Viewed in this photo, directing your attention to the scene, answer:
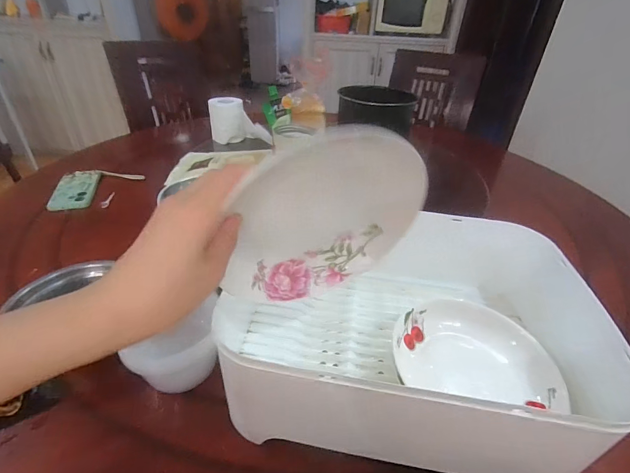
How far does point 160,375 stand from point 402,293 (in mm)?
340

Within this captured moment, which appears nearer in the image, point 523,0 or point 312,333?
point 312,333

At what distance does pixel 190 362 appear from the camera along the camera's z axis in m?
0.41

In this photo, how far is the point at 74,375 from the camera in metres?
0.41

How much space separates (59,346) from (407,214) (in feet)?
0.92

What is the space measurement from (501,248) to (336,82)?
222.0cm

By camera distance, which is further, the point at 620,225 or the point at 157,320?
the point at 620,225

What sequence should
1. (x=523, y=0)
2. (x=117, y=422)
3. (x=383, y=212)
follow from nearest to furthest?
(x=383, y=212) → (x=117, y=422) → (x=523, y=0)

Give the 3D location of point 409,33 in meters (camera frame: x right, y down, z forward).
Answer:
(0.621, -1.333, 2.279)

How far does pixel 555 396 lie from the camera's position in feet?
1.19

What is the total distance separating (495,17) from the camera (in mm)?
2058

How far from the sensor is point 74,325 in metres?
0.19

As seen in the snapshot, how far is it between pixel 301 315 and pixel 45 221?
0.56 metres

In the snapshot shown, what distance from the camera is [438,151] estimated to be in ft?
4.50

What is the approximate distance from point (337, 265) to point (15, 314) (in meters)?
0.27

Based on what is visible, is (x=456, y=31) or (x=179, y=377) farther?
(x=456, y=31)

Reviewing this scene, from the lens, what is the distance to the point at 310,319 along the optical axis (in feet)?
1.58

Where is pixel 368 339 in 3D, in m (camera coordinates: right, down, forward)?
(0.072, 0.137, 0.462)

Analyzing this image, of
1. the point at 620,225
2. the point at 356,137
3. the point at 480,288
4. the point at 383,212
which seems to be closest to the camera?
the point at 356,137

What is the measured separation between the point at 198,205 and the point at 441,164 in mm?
1309

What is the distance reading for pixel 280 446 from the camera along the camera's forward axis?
367 mm

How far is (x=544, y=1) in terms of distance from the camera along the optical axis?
1.85m

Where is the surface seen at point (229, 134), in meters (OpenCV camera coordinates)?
(-0.242, -0.289, 0.981)
